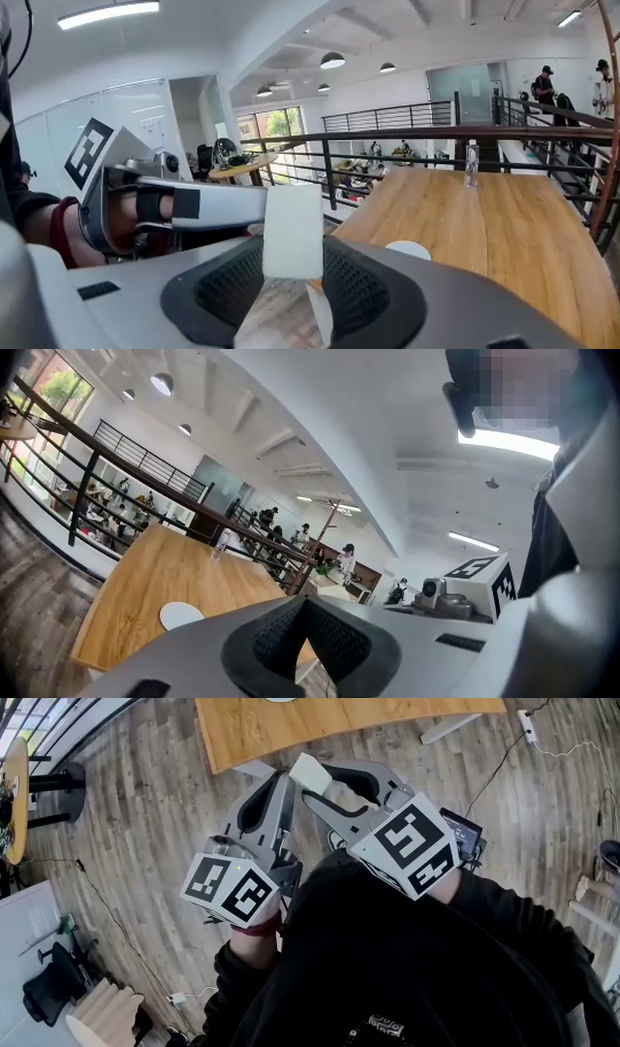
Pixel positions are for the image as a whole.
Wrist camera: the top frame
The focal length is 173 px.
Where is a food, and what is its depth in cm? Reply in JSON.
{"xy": [294, 232], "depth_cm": 8.8}
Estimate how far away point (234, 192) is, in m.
0.113
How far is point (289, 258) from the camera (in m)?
0.082
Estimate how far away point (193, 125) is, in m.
4.713
